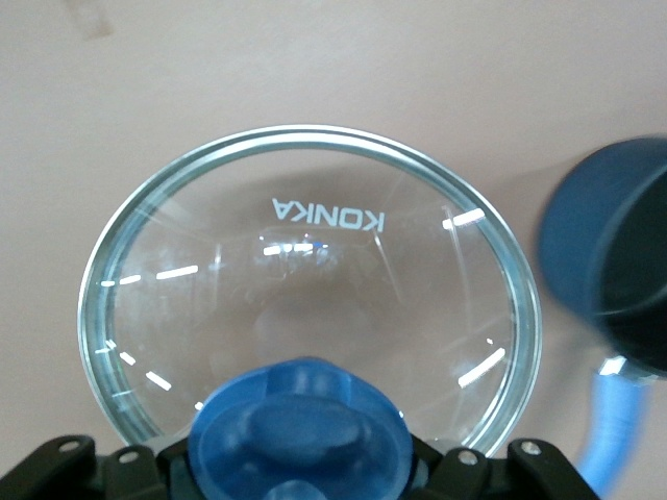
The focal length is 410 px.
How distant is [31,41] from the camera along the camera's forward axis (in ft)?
0.865

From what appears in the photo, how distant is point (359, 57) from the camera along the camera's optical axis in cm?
28.1

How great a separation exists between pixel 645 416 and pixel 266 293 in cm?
39.5

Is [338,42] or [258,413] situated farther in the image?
[338,42]

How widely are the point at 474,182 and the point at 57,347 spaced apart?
0.365 m

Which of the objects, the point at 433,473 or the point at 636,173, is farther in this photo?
the point at 636,173

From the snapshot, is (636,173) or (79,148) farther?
(79,148)

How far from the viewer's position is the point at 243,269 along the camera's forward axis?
31.2 centimetres

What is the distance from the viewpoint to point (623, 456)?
0.289 metres

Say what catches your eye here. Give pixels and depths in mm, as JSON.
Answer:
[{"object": "lid", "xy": [314, 282], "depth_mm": 326}]

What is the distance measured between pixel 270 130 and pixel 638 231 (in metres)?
0.317

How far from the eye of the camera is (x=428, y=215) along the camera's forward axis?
0.310 meters

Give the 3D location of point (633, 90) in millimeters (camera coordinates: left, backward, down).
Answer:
(-223, -301, -124)

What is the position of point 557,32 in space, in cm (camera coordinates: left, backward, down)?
(-15.7, -28.5, -15.8)

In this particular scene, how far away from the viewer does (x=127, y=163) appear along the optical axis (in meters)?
0.292

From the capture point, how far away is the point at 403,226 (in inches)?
12.37

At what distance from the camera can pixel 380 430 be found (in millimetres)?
121

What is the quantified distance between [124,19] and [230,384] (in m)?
0.261
